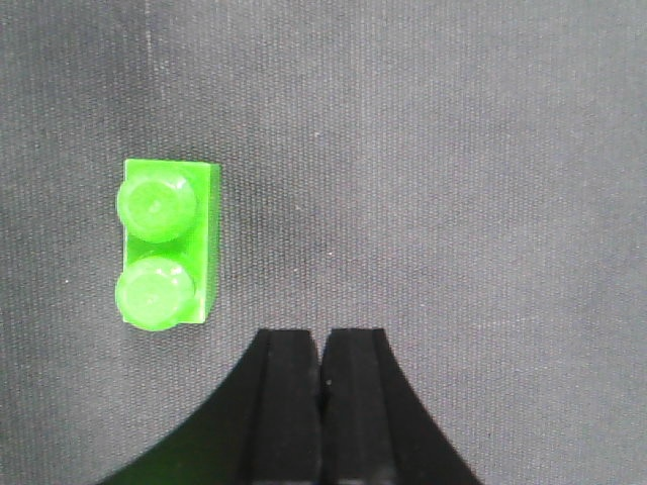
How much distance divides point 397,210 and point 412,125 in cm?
3.9

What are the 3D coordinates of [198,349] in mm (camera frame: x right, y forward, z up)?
(-52, 231, -59)

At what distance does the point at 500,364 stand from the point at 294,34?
0.182 m

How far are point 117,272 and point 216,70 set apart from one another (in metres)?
0.099

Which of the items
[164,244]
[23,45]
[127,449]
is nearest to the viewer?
[164,244]

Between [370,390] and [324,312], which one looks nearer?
[370,390]

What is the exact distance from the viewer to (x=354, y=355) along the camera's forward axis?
96 millimetres

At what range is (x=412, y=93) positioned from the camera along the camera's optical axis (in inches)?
8.93

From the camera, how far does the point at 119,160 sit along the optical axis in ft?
0.719

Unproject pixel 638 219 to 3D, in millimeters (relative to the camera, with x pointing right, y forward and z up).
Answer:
(157, 243, 0)

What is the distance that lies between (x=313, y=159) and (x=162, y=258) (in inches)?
3.27

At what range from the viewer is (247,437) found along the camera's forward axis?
73mm

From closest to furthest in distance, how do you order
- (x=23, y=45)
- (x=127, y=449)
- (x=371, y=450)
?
(x=371, y=450)
(x=23, y=45)
(x=127, y=449)

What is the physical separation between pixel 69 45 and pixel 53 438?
17.3 cm

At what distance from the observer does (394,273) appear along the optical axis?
0.235m

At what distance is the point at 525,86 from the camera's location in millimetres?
231

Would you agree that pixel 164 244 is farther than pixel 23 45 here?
No

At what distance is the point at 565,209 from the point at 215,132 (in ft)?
0.549

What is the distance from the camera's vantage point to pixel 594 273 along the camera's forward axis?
24.4cm

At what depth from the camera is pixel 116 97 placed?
21.6cm

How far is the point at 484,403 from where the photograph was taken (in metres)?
0.245

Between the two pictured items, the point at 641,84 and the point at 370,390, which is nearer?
the point at 370,390

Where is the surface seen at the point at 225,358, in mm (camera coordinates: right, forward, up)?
(-39, 232, -64)
